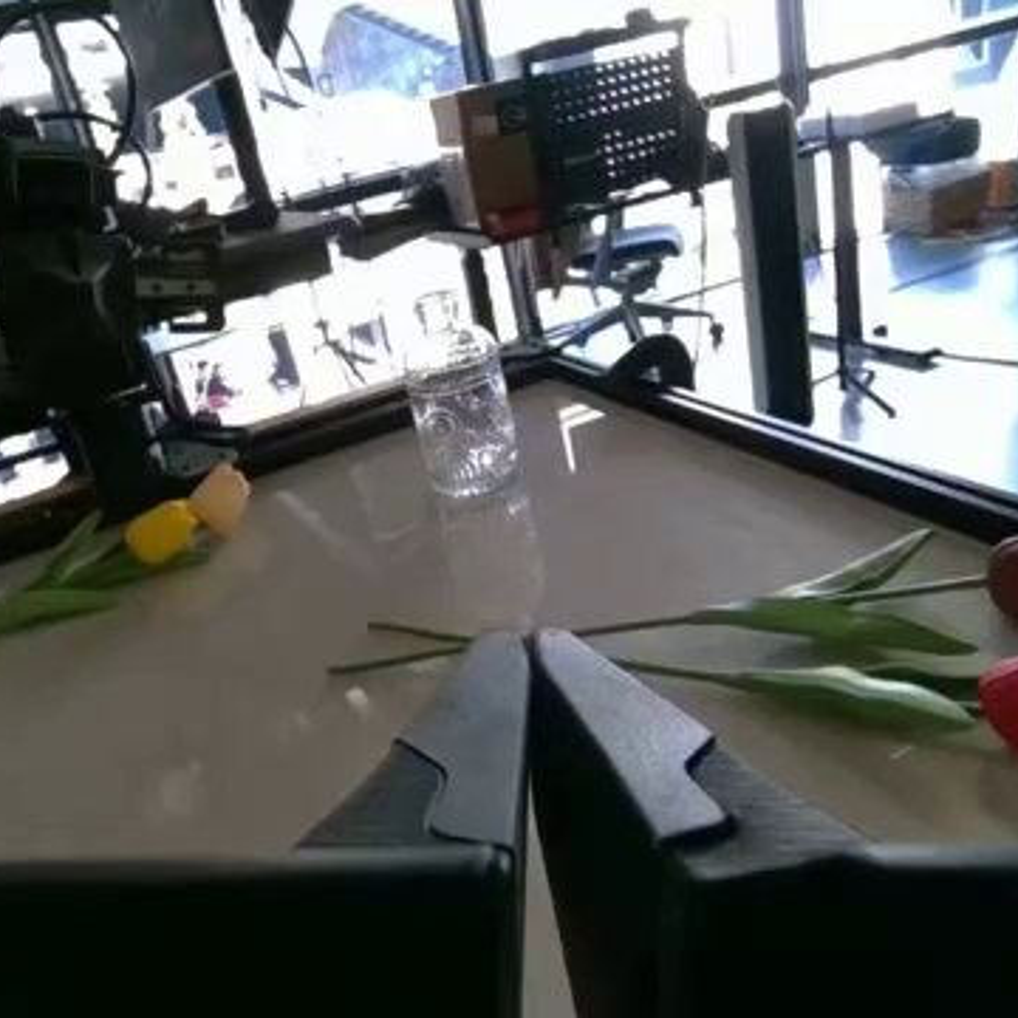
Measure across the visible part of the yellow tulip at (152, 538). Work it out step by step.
Physical size ≈ 4.5 cm
Edges: (131, 553), (190, 514)
Size in pixels = sqrt((190 - 131)^2 + (553 - 514)^2) = 71 px
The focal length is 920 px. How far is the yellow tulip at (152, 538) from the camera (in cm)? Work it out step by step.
Depth = focal length * physical size / size in pixels = 920 * 4.5 / 71 = 58.3 cm
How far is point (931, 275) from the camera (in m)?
3.873
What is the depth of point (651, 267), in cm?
356.9
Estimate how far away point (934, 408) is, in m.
2.667
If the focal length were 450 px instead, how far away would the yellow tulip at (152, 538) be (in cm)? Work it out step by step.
Depth = focal length * physical size / size in pixels = 450 * 4.5 / 71 = 28.5 cm
